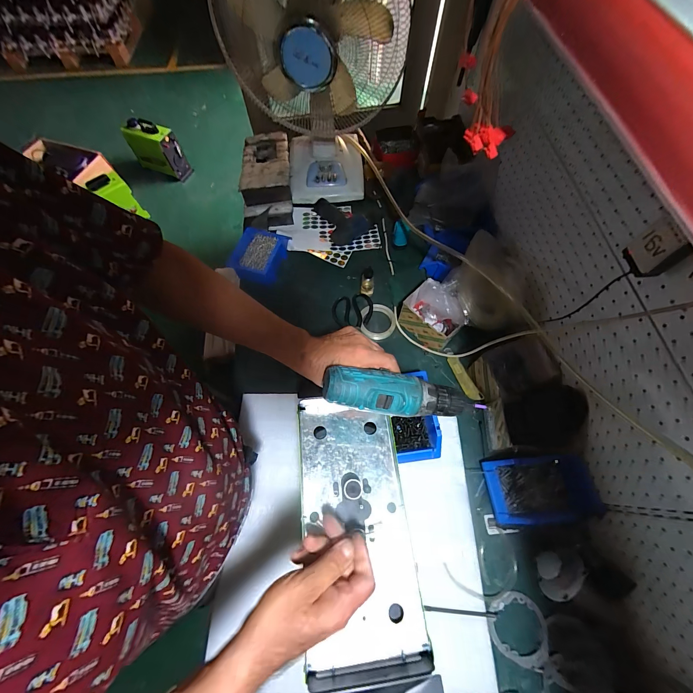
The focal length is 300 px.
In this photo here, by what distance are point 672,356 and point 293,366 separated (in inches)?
21.24

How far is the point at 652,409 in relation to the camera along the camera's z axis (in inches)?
18.09

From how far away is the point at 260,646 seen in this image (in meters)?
0.258

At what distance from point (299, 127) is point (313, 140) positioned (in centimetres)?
11.5

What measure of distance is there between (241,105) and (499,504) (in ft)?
6.957

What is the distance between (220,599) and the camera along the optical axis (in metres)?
0.542

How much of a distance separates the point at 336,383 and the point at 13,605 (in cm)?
25.8

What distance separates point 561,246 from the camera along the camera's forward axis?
2.041ft

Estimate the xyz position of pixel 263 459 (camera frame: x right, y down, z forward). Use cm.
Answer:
(-18.1, 24.7, 65.4)

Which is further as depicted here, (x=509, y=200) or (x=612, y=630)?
(x=509, y=200)

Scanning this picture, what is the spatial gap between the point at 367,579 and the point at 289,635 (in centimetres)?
8.7

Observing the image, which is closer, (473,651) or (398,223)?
(473,651)

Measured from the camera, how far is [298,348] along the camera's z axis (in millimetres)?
408

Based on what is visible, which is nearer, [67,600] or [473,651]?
[67,600]

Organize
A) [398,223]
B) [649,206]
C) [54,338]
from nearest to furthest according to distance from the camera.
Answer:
[54,338] < [649,206] < [398,223]

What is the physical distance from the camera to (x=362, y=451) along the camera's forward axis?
1.460ft

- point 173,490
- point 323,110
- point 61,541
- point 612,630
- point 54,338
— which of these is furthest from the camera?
point 323,110

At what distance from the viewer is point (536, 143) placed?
657 mm

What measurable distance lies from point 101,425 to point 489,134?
0.419m

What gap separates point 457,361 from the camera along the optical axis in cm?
72.6

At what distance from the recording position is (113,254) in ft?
0.948

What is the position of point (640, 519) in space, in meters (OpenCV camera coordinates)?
(0.483, 0.283, 0.491)

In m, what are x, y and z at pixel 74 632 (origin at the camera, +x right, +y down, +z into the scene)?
(-0.152, 0.160, 0.167)
